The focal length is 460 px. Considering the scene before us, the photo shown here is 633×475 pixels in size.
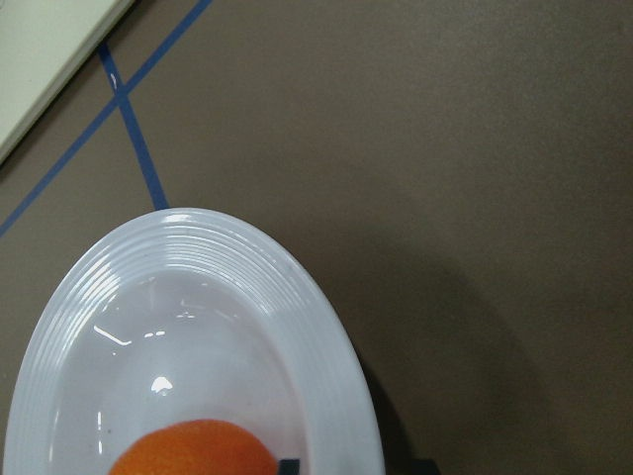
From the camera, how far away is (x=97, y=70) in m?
0.341

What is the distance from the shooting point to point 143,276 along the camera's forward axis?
0.217m

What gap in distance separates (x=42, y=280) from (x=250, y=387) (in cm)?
21.2

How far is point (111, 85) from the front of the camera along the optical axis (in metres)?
0.327

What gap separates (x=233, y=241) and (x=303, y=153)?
0.064 meters

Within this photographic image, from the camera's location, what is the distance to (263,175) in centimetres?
24.0

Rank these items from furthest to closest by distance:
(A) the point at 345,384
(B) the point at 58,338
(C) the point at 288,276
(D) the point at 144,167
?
1. (D) the point at 144,167
2. (B) the point at 58,338
3. (C) the point at 288,276
4. (A) the point at 345,384

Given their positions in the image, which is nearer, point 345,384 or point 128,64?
point 345,384

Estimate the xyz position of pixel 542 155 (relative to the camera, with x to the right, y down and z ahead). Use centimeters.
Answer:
(8.4, -3.0, 17.2)

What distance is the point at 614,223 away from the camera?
15.6 cm

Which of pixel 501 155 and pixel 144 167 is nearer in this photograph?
pixel 501 155

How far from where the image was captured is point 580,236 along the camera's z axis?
16.0 cm

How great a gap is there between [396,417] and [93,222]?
0.237m

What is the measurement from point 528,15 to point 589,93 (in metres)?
0.043

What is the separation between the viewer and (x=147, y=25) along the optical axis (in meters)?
0.319

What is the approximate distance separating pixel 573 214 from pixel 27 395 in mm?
272

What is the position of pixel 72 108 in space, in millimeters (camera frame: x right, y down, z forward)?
(-187, -97, 348)

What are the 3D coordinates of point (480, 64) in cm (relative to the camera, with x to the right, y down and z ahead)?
(6.8, -7.1, 19.1)

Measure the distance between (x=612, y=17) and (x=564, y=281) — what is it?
100mm

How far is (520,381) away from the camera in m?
0.161

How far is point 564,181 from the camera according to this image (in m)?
0.166

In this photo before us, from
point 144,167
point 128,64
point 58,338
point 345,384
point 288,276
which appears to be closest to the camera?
point 345,384

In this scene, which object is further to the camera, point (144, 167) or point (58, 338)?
point (144, 167)
